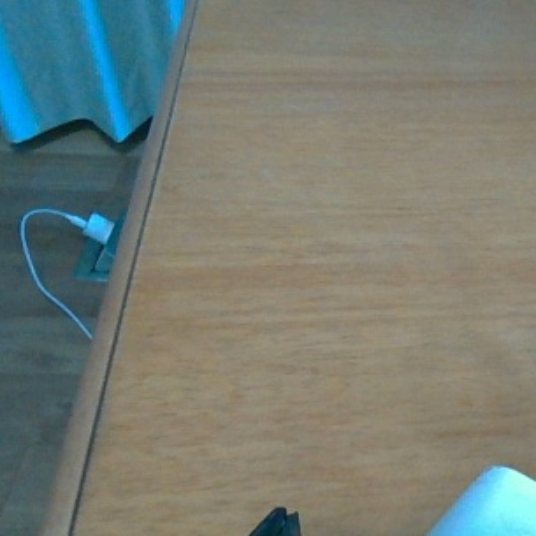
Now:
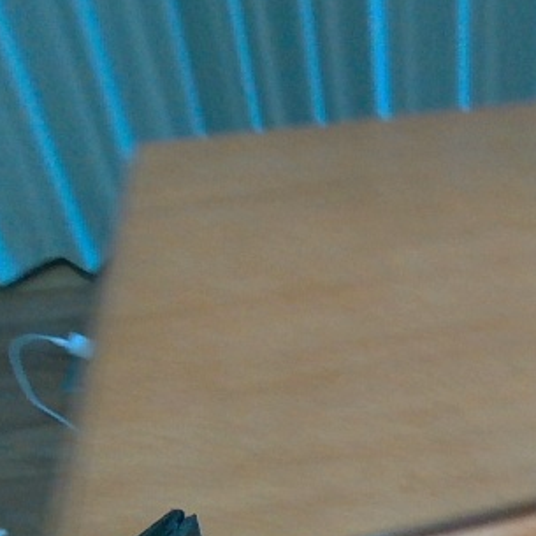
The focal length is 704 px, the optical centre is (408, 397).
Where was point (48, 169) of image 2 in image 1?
[82, 13]
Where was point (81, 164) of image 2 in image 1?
[121, 13]
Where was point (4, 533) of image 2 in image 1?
out of view
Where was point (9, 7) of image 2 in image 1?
out of view
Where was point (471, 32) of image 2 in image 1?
out of view
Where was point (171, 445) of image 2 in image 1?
out of view
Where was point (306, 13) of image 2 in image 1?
out of view
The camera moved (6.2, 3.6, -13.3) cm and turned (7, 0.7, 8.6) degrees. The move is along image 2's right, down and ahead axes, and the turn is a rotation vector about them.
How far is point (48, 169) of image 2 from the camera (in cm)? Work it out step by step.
Match in image 1: (82, 13)
Lens distortion: small
With the camera's turn undone = (82, 13) rotated by (-7, -0.7, -8.6) degrees = (44, 166)
Parallax in x = 44 - 48 = -4 px, too small to triangulate
Depth ≈ 128.8 cm
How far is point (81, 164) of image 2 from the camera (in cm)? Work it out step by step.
Match in image 1: (121, 13)
Lens distortion: small
With the camera's turn undone = (121, 13) rotated by (-7, -0.7, -8.6) degrees = (81, 161)
Parallax in y = 161 - 164 = -3 px, too small to triangulate
Depth ≈ 132.4 cm
